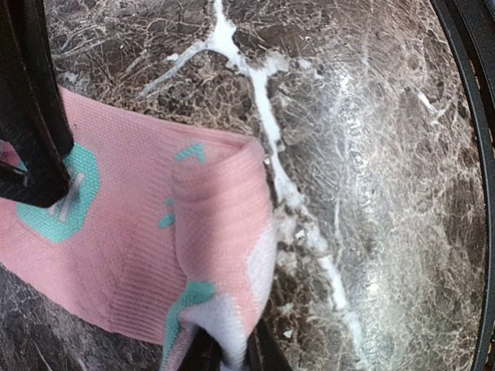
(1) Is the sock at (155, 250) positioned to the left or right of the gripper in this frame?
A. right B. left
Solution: B
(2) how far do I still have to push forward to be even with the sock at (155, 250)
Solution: 1.8 centimetres
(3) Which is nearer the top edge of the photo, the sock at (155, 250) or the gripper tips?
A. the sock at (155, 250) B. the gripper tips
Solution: A
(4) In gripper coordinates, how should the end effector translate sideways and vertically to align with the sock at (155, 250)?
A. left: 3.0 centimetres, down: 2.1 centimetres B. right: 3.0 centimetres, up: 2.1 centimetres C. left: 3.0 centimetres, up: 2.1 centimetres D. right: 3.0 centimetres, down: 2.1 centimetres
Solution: C
